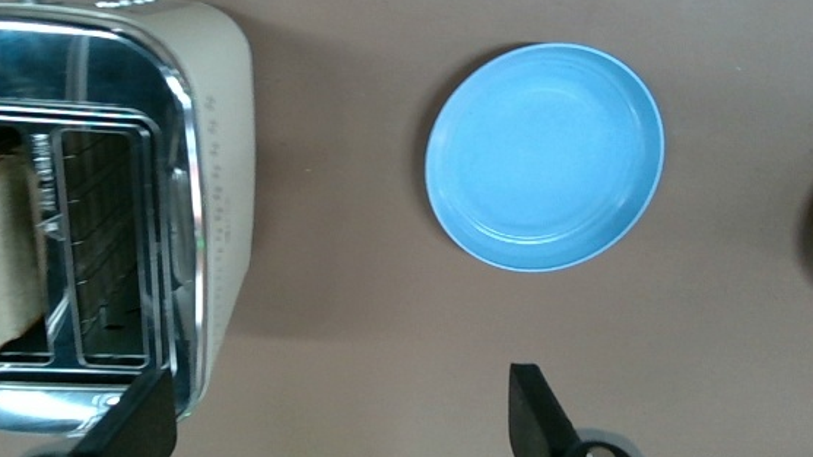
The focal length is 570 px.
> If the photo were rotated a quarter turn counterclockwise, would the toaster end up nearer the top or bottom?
bottom
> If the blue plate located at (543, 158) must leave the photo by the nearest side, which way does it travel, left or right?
right
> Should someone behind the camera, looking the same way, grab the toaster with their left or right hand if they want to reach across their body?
right
